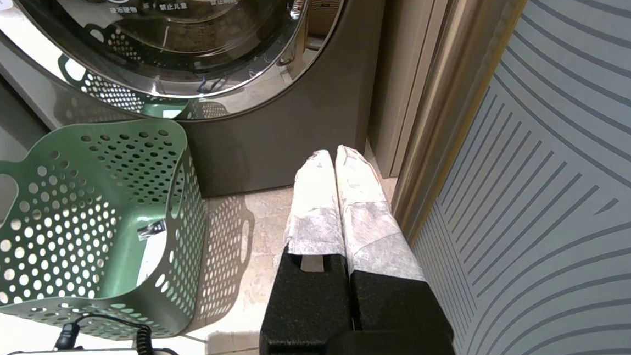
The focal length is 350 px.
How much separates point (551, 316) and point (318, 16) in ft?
1.652

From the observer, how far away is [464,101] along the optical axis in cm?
30.5

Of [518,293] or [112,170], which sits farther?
[112,170]

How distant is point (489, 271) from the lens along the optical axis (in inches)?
12.68

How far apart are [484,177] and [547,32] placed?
0.416ft

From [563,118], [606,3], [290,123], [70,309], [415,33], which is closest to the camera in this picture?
[606,3]

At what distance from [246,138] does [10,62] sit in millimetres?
423

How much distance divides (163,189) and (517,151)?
0.785 m

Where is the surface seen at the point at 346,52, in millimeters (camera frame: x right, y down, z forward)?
(57, -226, 641)

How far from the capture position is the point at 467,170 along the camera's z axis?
1.093 feet

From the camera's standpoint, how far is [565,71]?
208 mm

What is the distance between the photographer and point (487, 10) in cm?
25.0

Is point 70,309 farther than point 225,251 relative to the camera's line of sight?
No

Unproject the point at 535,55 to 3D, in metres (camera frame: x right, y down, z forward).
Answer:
(0.141, -0.078, 0.229)

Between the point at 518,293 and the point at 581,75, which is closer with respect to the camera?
the point at 581,75

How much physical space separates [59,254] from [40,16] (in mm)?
441

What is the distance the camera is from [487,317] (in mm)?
334

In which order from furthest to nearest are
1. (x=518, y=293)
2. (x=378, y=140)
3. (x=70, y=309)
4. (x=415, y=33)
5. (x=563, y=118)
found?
(x=378, y=140)
(x=415, y=33)
(x=70, y=309)
(x=518, y=293)
(x=563, y=118)

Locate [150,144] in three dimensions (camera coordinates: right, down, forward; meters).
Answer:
(-0.344, -0.068, 0.730)

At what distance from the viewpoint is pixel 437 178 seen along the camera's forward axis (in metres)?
0.389

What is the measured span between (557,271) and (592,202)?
6.0 centimetres

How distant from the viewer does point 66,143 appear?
0.692 meters

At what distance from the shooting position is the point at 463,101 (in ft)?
1.003
